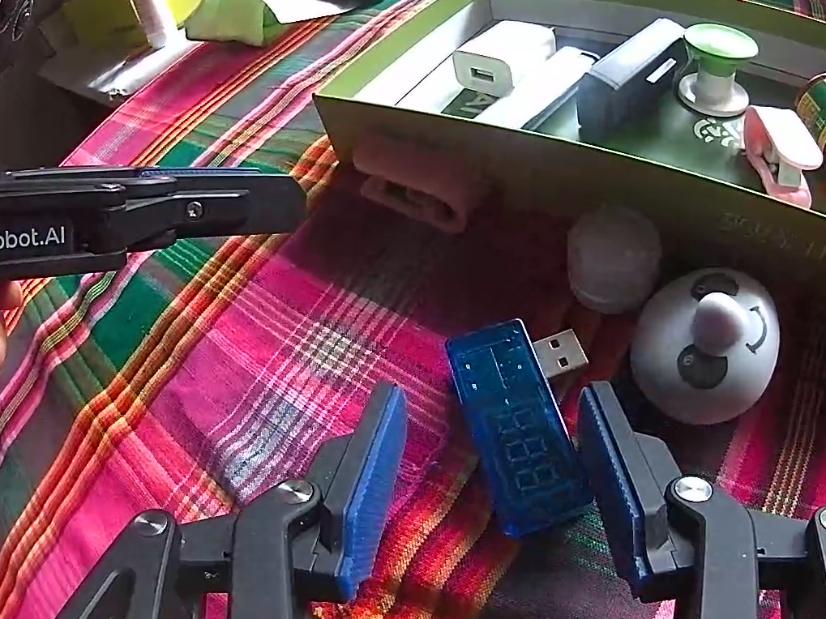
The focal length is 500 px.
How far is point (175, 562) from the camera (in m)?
0.058
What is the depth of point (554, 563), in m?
0.103
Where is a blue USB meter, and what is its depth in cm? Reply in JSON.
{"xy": [532, 467], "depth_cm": 10.8}
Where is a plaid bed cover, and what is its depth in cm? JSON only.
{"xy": [186, 379], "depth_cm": 14.7}
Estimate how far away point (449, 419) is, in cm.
13.0
